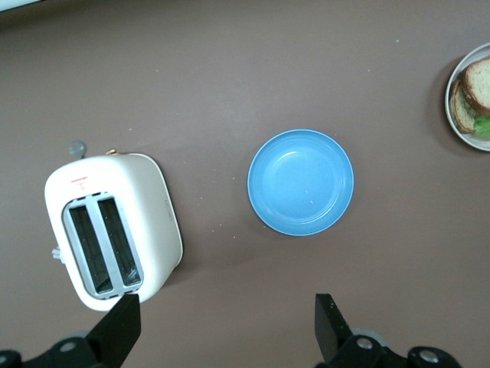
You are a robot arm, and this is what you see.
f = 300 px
If you stood opposite the camera facing the lens, which side is the white toaster on, left or right? Right.
Using clock directions with 12 straight ahead, is the white toaster nearer 3 o'clock or 9 o'clock for someone in front of the camera facing it? 3 o'clock.
